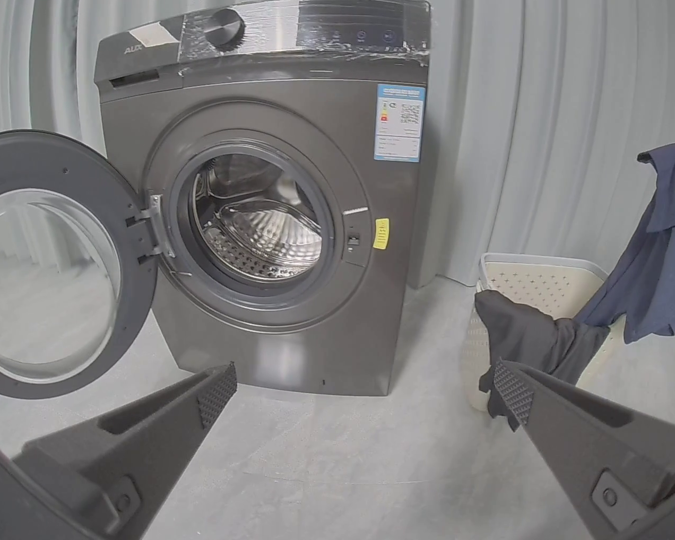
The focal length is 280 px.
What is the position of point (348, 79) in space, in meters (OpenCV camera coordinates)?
(0.012, -0.258, 0.320)

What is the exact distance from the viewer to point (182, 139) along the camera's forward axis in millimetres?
402

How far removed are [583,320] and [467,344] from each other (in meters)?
0.317

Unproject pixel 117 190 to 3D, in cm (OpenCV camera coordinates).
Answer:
(-37.6, -12.1, 38.5)

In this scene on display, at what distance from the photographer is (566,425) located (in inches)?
2.25

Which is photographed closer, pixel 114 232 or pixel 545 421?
pixel 545 421

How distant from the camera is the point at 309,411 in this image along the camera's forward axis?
2.214ft

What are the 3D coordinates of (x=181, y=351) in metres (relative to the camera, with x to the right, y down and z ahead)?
(-0.418, 0.228, 0.690)

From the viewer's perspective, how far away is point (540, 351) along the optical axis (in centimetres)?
43.4

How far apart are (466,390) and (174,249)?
790mm

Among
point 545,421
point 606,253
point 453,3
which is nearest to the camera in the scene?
point 545,421

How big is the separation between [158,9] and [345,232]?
3.429 ft

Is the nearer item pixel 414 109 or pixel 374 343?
pixel 414 109

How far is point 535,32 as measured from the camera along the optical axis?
558 mm

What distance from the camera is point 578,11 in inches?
18.07

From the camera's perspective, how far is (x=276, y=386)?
0.709 m

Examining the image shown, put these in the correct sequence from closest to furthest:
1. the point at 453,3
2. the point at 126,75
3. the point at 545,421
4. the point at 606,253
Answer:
the point at 545,421 → the point at 126,75 → the point at 453,3 → the point at 606,253

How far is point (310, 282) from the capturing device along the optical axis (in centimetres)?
51.6

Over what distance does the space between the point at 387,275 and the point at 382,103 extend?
0.930 ft

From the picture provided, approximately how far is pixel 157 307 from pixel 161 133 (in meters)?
0.408

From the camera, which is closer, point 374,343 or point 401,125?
point 401,125

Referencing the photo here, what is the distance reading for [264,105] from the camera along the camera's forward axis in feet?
1.169

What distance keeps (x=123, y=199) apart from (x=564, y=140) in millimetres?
1295
